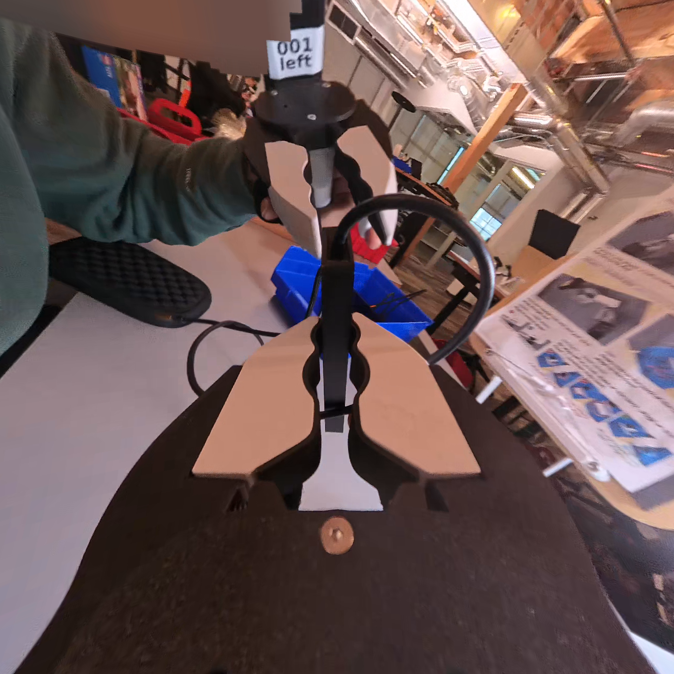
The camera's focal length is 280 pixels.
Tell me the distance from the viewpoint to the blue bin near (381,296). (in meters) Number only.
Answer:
0.710
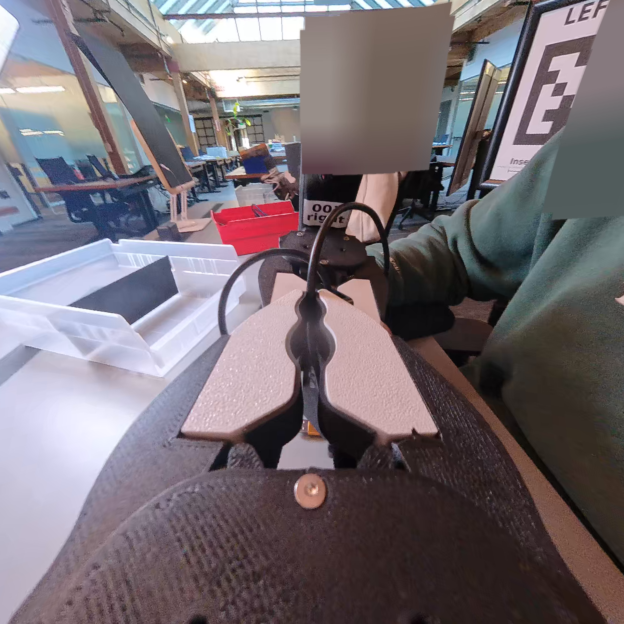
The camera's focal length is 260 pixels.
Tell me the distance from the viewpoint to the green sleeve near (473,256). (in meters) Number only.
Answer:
0.361
